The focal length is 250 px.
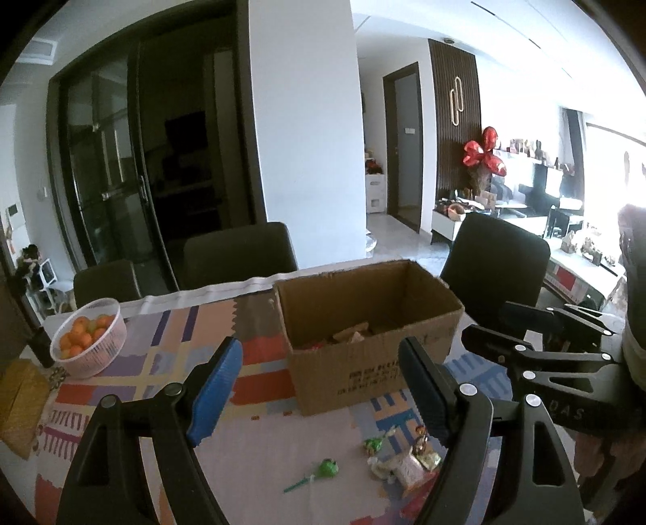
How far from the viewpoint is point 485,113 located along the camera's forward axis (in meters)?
1.91

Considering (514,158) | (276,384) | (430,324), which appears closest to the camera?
(430,324)

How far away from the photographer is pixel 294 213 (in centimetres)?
140.5

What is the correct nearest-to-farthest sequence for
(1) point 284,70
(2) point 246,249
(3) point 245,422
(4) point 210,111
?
(3) point 245,422
(2) point 246,249
(1) point 284,70
(4) point 210,111

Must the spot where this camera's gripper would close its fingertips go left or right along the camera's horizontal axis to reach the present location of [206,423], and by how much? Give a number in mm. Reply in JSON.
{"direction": "left", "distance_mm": 40}

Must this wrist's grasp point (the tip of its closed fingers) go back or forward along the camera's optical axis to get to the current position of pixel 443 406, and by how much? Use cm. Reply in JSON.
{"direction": "back", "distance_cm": 6.4}

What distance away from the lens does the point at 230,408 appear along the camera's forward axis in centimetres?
33.7

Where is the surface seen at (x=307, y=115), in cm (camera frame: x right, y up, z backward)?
(-6.6, 86.5, -114.7)

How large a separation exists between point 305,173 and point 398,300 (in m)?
1.09

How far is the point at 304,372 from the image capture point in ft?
0.87

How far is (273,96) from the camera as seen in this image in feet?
3.46

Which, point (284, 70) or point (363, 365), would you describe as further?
point (284, 70)

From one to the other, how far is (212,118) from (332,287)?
1.49 meters

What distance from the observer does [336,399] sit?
1.032ft

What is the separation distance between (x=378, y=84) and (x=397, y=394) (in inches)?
153.89

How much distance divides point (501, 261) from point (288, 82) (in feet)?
4.26

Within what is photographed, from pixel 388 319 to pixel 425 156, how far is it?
255.3cm

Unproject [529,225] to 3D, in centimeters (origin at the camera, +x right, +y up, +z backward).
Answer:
(253.4, 59.8, -217.3)

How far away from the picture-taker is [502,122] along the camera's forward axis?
1959mm

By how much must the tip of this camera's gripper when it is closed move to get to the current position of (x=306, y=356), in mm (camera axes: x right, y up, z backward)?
(-14, -51, -122)

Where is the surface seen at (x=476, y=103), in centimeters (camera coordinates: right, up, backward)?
(172.3, 189.0, -184.0)

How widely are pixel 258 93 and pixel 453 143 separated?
6.770 feet

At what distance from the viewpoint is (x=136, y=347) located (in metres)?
0.46

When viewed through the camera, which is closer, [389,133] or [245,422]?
[245,422]

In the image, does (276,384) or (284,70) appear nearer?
(276,384)

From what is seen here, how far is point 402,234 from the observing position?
9.486ft

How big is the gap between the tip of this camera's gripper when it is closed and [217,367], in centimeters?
5.8
